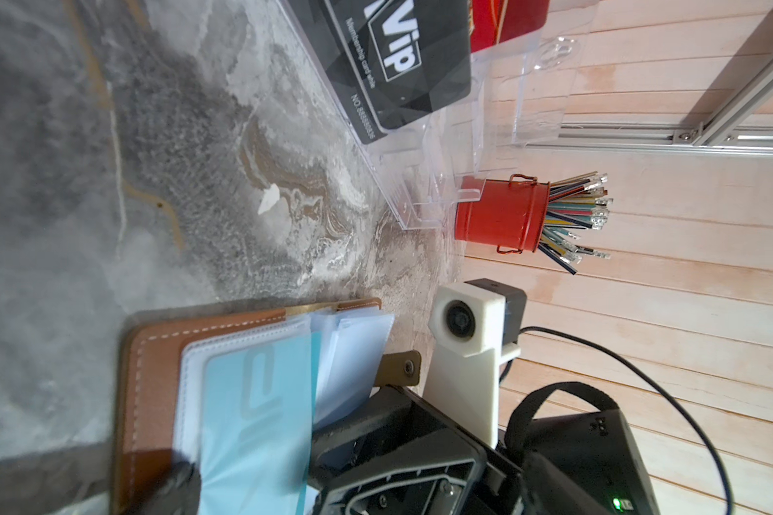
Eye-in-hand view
From the fingertips, the distance to the card holder located at (151, 372) comes to 61 mm.
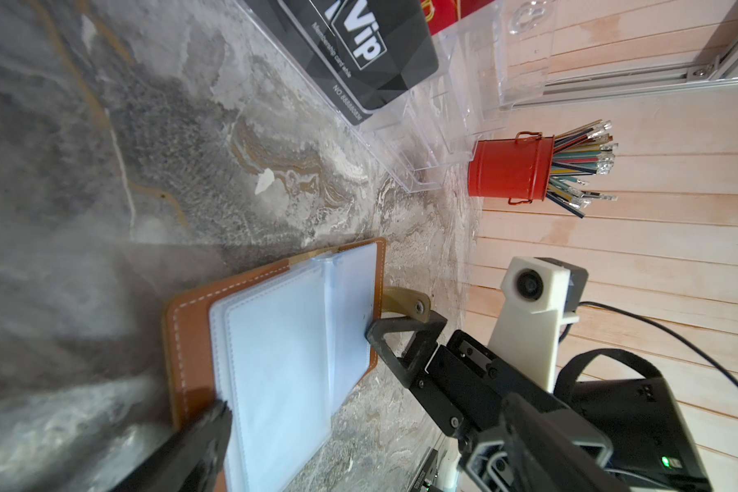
From the fingertips, the distance to the snap strap located at (403, 304) comes to 134 mm.
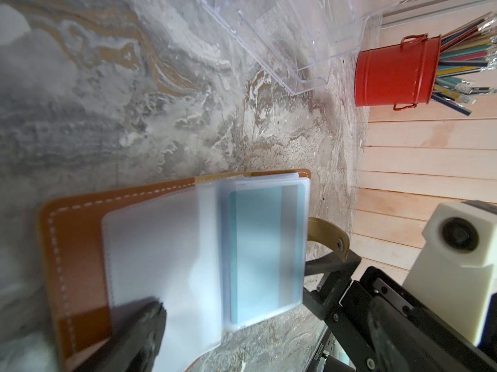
From the fingertips, the distance to the teal credit card located at (257, 254) comes to 43 mm.
